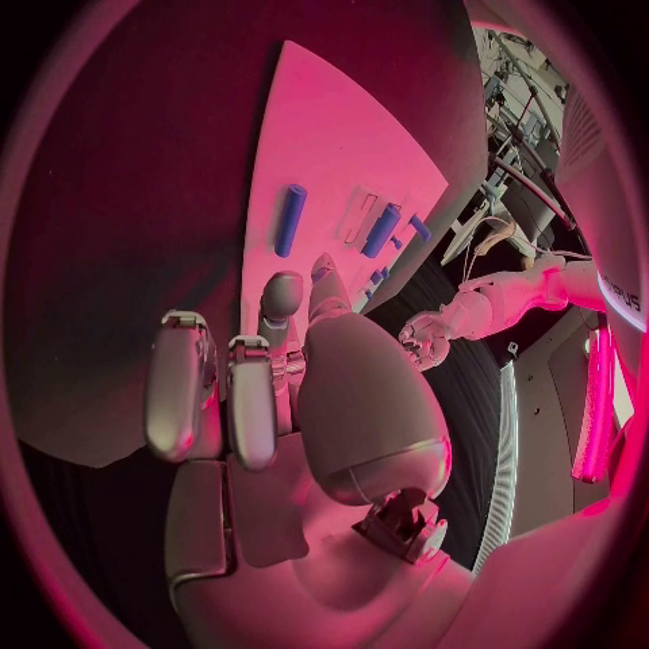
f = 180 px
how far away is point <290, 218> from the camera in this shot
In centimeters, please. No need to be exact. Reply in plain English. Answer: Along the camera's viewing axis, point <290, 218> is 13 centimeters out.
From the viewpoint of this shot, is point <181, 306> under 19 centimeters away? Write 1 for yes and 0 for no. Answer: 1
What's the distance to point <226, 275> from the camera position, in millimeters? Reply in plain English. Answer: Seen from the camera, point <226, 275> lies at a depth of 148 millimeters.
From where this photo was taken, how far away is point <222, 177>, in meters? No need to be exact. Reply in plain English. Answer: Point <222, 177> lies at roughly 0.09 meters from the camera.
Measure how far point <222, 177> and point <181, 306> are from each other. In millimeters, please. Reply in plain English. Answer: The distance separating point <222, 177> and point <181, 306> is roughly 96 millimeters.
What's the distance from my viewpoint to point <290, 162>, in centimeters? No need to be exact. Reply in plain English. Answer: In camera coordinates, point <290, 162> has a depth of 11 centimeters.
